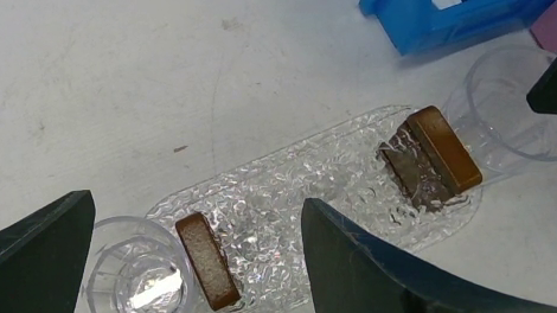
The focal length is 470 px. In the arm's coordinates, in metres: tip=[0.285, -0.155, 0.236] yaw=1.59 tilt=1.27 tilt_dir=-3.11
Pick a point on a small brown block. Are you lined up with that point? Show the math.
Small brown block: at (193, 229)
Spot straight below the gripper: (212, 268)
Gap right in the image ≈ -0.012 m
Gap up in the image ≈ 0.024 m
Image right, in the arm's axes = (cos(yaw), sin(yaw)) = (cos(1.59), sin(1.59)) = (-0.019, 1.000)
Image up, in the arm's axes = (-sin(yaw), cos(yaw)) = (-1.000, -0.019)
Move = gap right · image right + gap up · image up = -0.012 · (-0.019, 1.000) + 0.024 · (-1.000, -0.019) = (-0.024, -0.012) m
Target = tip + move = (0.285, -0.155) + (-0.024, -0.012) = (0.261, -0.167) m
Distance to move = √((-0.024)² + (-0.012)²) = 0.027 m
Lined up (within 0.02 m)? 0.027 ≥ 0.02, so no
